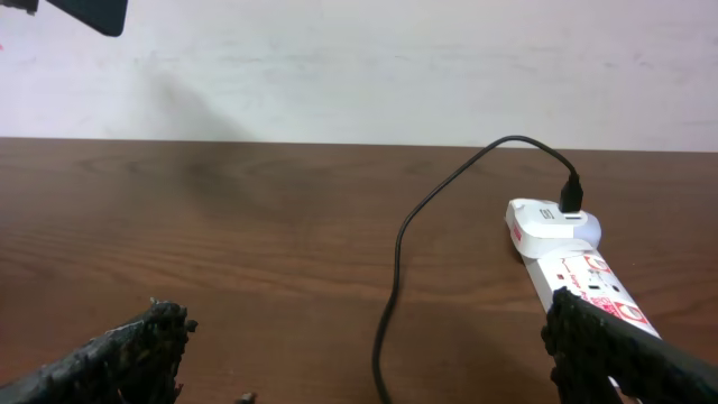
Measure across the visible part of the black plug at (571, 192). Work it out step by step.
Real span ~ 3.4 cm
Edge pixels: (568, 212), (575, 174)
Apparent span = sqrt((575 - 568)**2 + (212 - 174)**2) = 39 px
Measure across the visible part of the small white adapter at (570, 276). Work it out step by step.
Real span ~ 6.6 cm
Edge pixels: (537, 294), (603, 259)
Apparent span = sqrt((603 - 537)**2 + (294 - 259)**2) = 75 px
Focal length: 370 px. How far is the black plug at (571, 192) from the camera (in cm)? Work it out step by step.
Depth = focal length * real span / apparent span = 370 * 3.4 / 39 = 32.3 cm
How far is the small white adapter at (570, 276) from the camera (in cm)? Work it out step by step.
Depth = focal length * real span / apparent span = 370 * 6.6 / 75 = 32.6 cm
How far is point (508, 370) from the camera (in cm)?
26.1
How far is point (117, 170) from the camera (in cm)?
56.7
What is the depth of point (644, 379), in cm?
6.4
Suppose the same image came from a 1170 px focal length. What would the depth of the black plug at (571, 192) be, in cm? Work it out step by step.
Depth = focal length * real span / apparent span = 1170 * 3.4 / 39 = 102.0 cm
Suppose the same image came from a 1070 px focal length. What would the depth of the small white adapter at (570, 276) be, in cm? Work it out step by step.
Depth = focal length * real span / apparent span = 1070 * 6.6 / 75 = 94.2 cm
